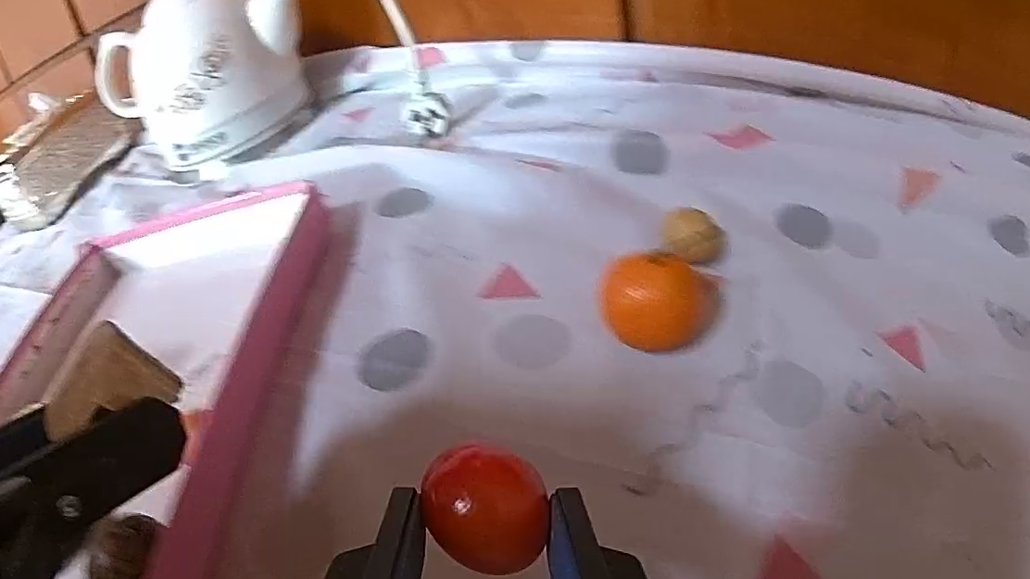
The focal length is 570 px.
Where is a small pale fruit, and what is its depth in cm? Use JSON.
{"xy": [689, 233], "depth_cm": 23.9}
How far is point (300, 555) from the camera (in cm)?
17.4
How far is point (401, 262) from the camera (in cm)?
27.1
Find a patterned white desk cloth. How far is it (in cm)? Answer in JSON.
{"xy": [947, 438], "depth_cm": 15.9}
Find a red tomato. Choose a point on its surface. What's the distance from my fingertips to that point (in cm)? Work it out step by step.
Where the fingertips would meet: at (487, 508), depth ≈ 12.9 cm
Red tomato: at (483, 500), depth ≈ 11.1 cm
Forward = object depth - fingertip depth = 11.1 - 12.9 = -1.8 cm
Right of the fingertips ≈ -0.1 cm
Down from the fingertips ≈ -0.7 cm
Total distance = √(forward² + right² + down²) = √((-1.8)² + (-0.1)² + (-0.7)²) = 1.9 cm
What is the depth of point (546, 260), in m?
0.26
